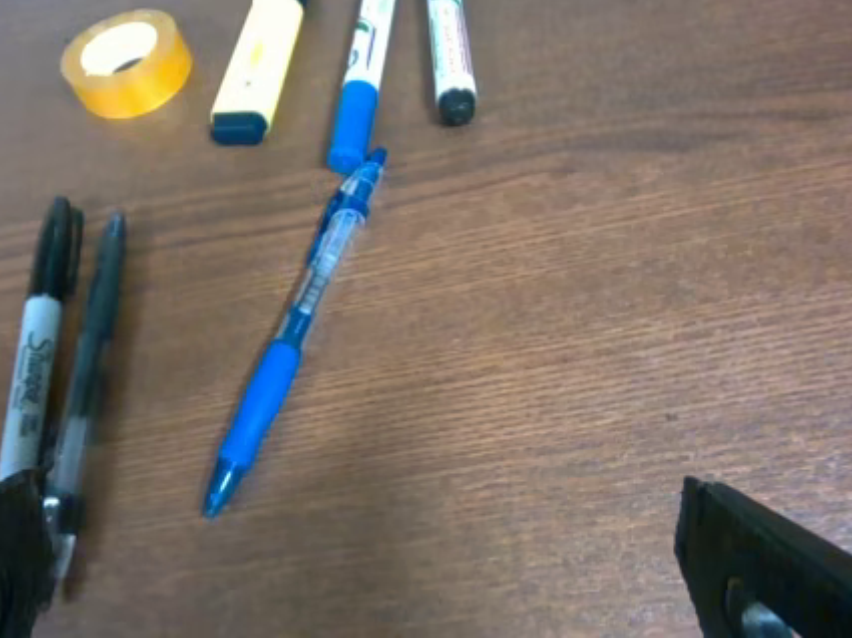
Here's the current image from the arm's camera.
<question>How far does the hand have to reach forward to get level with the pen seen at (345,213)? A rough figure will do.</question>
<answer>15 cm.</answer>
